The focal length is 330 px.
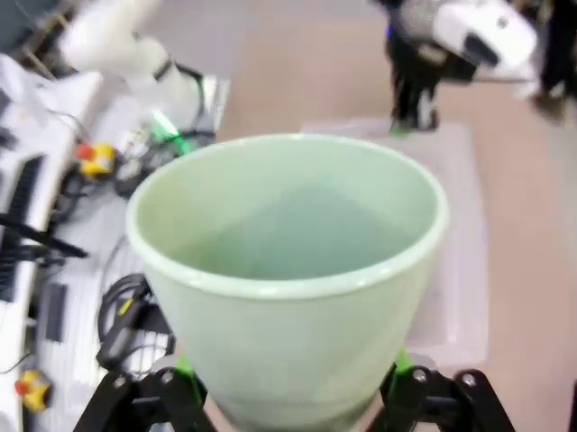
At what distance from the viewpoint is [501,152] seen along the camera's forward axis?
446 mm

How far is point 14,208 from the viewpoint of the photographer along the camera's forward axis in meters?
0.703

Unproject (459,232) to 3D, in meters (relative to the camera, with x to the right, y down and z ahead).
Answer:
(0.232, 0.010, 0.416)

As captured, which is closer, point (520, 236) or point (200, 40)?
point (520, 236)

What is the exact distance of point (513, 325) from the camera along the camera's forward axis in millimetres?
357

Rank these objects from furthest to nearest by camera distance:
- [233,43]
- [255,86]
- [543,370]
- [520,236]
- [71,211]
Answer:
1. [233,43]
2. [71,211]
3. [255,86]
4. [520,236]
5. [543,370]

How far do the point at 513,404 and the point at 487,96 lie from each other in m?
0.506

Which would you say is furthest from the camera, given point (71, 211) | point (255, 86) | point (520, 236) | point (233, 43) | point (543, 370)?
point (233, 43)

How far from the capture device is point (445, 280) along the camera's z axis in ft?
1.307

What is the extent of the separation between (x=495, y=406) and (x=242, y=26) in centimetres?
248.4

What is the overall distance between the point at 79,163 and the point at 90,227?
0.585 ft

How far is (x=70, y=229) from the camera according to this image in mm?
718

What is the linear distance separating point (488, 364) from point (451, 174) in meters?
0.278

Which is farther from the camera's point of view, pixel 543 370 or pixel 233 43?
pixel 233 43

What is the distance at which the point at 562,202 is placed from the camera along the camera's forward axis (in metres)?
0.396

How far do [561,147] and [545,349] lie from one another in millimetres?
348

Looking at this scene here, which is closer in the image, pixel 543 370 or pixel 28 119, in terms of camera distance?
pixel 543 370

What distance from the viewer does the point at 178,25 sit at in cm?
221.9

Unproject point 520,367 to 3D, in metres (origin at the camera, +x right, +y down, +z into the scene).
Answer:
(0.306, 0.192, 0.334)

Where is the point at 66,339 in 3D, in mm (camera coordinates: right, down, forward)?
(-542, 275, 618)

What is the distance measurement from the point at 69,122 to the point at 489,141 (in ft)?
3.415

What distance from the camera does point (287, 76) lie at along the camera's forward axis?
1.880 ft

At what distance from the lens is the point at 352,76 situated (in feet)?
1.785
